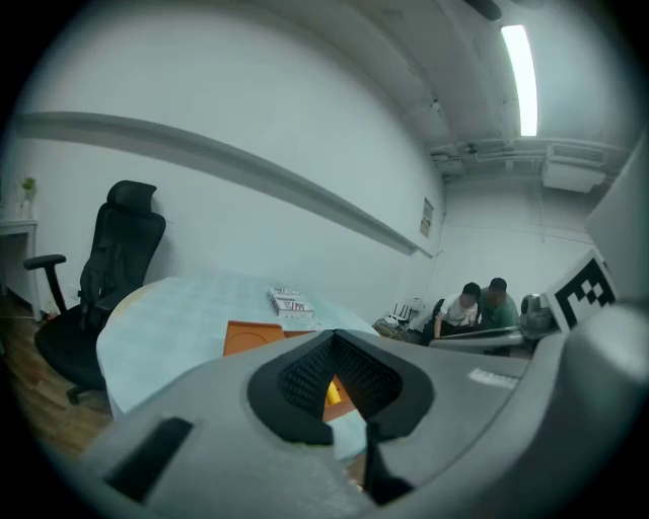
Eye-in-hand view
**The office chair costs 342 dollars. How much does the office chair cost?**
The office chair costs 342 dollars.

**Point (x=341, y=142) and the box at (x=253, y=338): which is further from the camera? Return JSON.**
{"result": "point (x=341, y=142)"}

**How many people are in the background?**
Two people

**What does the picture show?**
A wide-angle view from a gripper shows a white-walled room with a pale-covered table, a black office chair and two people in the background.

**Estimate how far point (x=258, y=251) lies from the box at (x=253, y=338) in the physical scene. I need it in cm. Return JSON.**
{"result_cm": 78.2}

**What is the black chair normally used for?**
Sitting on

